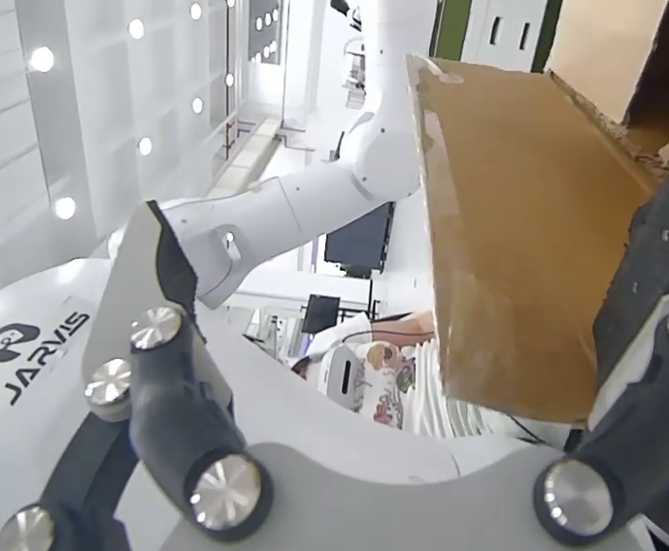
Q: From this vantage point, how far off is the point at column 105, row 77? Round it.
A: around 545 centimetres
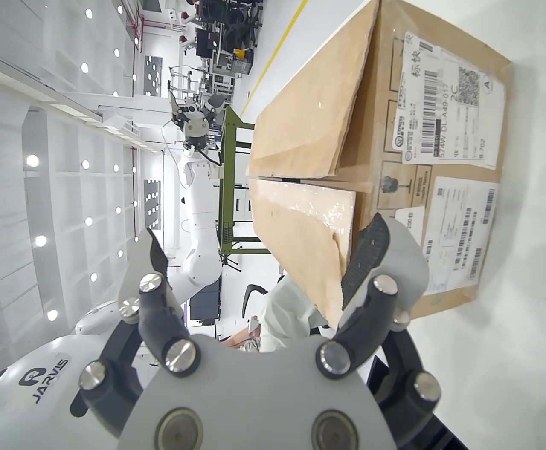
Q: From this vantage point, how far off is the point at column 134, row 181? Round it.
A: around 683 centimetres
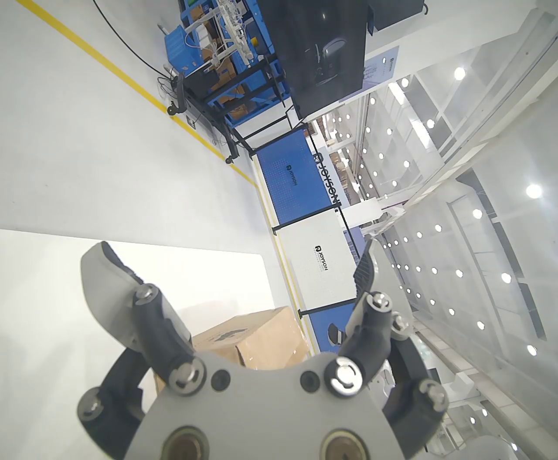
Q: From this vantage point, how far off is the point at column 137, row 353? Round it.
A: around 8 centimetres
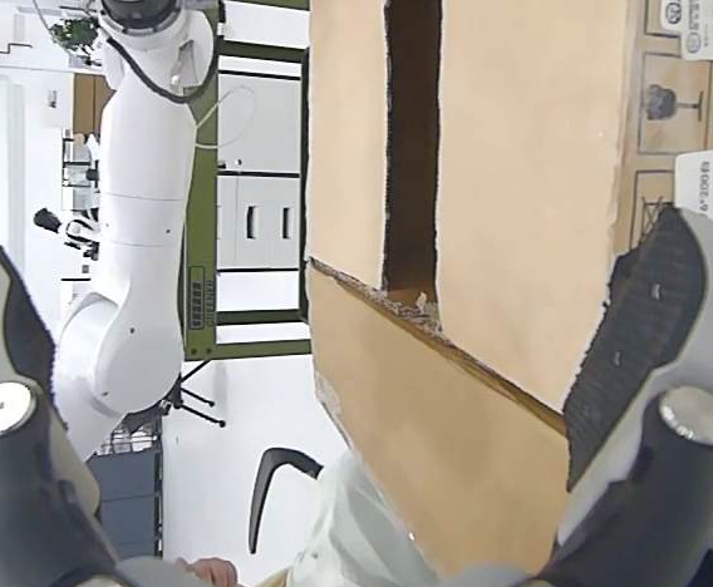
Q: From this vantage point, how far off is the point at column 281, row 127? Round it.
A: around 202 centimetres
